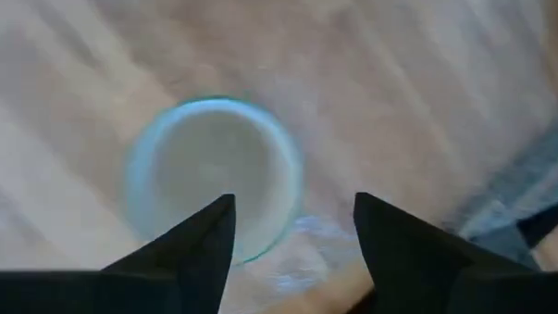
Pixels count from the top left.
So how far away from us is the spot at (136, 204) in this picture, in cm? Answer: About 23.1 centimeters.
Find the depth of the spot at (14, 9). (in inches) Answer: About 7.8 inches.
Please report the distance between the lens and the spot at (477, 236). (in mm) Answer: About 301 millimeters.
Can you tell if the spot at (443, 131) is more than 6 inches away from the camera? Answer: Yes.
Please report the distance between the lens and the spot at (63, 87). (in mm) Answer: About 210 millimeters.
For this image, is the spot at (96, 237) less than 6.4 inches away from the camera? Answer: No.
